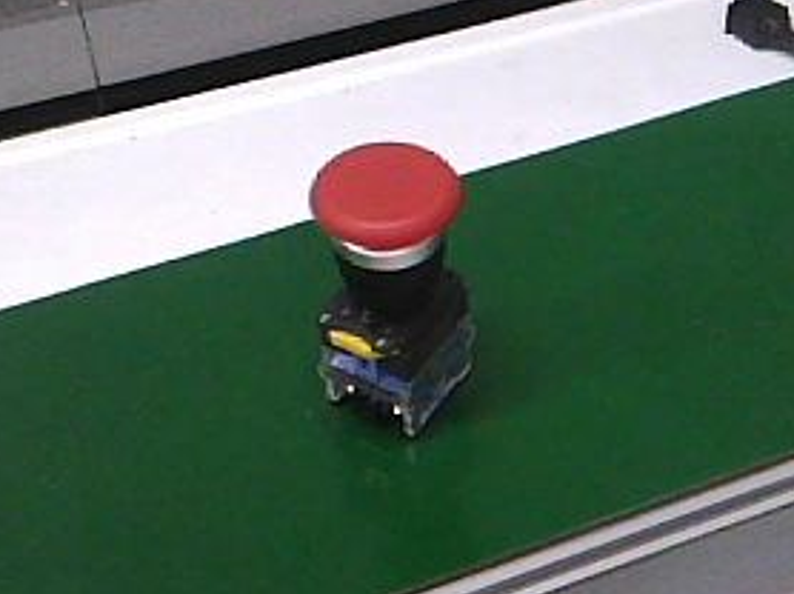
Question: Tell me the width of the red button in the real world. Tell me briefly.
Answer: About 1.4 inches.

